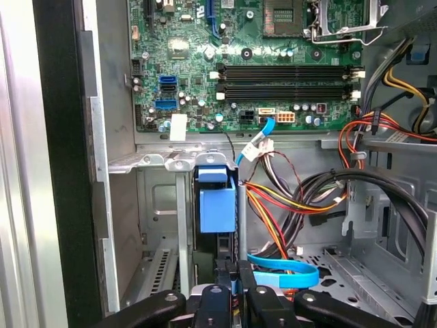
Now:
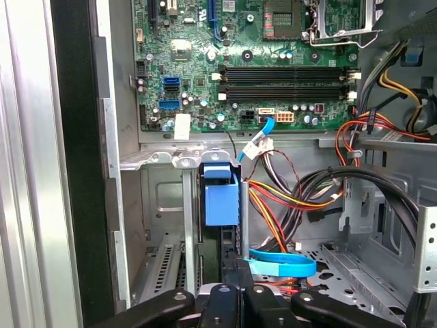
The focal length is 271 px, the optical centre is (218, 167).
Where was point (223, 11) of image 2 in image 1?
[222, 8]
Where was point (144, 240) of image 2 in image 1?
[140, 244]
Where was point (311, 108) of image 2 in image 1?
[313, 108]
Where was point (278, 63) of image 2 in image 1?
[278, 62]
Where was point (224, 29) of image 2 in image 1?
[222, 26]
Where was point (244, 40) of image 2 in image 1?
[243, 38]
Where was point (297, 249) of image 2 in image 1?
[298, 253]
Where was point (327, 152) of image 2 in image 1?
[330, 153]
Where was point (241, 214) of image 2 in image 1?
[239, 219]
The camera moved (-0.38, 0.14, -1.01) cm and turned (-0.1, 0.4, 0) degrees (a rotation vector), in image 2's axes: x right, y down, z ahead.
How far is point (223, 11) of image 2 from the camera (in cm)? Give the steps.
Same point in image 1: (222, 8)
Lens distortion: small
Without the rotation = (222, 8) rotated by (0.1, -0.4, 0) degrees = (220, 7)
Disparity in y = 7 - 11 = -4 px, too small to triangulate
Depth by eye ≈ 28.6 cm
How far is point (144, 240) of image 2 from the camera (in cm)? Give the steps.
Same point in image 1: (140, 244)
Lens distortion: small
Without the rotation = (140, 244) rotated by (0.1, -0.4, 0) degrees = (138, 244)
Disparity in x = 138 - 144 = -6 px, too small to triangulate
Depth by eye ≈ 30.4 cm
